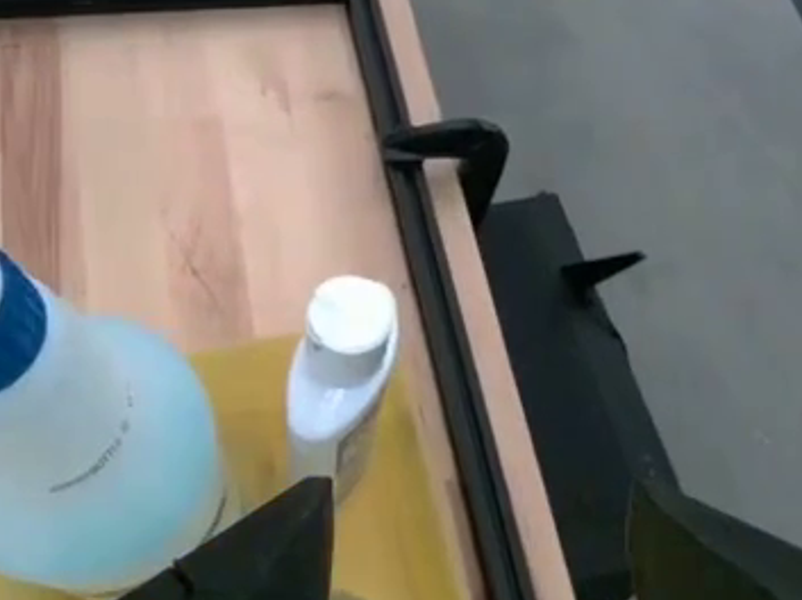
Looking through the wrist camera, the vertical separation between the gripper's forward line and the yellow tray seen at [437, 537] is 6 inches down.
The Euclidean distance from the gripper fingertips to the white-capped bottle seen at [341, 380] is 5 inches.
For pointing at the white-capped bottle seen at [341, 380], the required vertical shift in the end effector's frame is down.
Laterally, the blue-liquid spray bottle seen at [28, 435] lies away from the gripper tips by 4 inches left.
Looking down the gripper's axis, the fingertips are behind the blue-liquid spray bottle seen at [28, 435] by 2 inches.
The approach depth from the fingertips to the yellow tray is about 9 inches.
